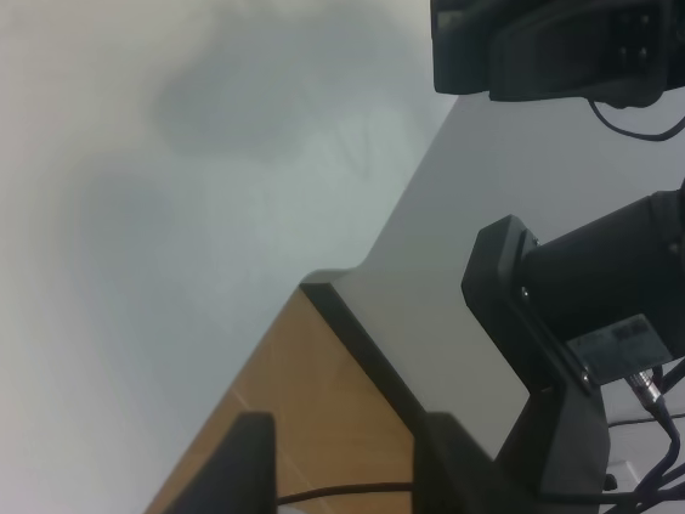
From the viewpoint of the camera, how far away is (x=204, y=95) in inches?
12.68

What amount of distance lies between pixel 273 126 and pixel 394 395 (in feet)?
3.850

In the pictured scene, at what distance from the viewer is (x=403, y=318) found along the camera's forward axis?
1.345m

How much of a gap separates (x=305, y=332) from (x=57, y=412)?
1.190m

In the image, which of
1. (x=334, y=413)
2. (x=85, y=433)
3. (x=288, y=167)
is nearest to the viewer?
(x=85, y=433)

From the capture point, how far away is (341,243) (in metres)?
0.361

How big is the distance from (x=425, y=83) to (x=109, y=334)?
34.6 centimetres

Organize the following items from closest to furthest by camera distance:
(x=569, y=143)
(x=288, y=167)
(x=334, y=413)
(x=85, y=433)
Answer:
(x=85, y=433), (x=288, y=167), (x=569, y=143), (x=334, y=413)

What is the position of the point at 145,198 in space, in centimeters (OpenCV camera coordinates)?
(-7.3, -2.2, 27.1)

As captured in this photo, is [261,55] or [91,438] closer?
[91,438]

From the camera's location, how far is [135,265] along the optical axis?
0.256m

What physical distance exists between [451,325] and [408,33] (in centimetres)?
86.0

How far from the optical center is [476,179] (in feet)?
3.698

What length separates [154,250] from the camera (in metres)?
0.265

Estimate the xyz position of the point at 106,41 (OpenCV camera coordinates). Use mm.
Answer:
(-92, -84, 287)

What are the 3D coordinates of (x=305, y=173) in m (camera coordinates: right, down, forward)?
(-0.018, -0.041, 0.360)

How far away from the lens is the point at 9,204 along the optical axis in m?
0.227

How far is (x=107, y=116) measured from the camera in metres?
0.273

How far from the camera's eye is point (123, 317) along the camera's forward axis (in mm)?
244

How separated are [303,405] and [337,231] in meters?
1.014

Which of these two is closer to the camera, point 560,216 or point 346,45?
point 346,45

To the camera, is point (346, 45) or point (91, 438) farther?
point (346, 45)

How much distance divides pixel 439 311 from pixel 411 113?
86.4 centimetres
